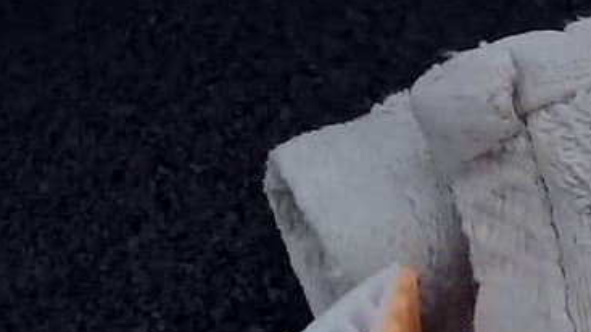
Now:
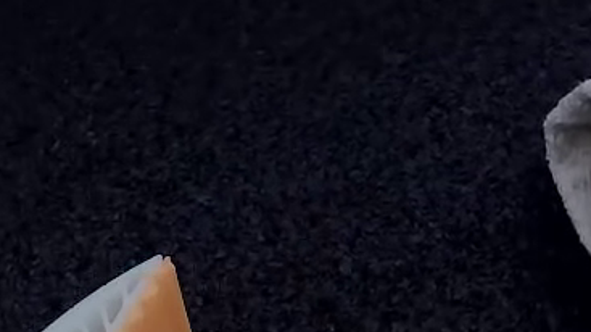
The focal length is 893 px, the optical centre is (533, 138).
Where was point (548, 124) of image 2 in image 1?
[267, 190]
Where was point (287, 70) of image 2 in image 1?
[16, 137]
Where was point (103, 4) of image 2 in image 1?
out of view
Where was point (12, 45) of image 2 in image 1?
out of view
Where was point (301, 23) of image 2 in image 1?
[33, 78]
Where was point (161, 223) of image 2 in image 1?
out of view
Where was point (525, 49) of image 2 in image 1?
[267, 80]
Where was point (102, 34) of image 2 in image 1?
out of view
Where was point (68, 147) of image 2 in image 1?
out of view
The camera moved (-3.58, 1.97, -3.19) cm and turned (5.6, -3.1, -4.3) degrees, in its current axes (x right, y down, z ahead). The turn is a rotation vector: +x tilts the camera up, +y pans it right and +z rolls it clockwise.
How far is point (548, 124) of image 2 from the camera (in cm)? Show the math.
Same point in image 1: (267, 190)
Lens distortion: too large to triangulate
Depth ≈ 15.9 cm
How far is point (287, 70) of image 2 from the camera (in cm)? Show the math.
Same point in image 1: (16, 137)
Lens distortion: too large to triangulate
Depth ≈ 16.7 cm
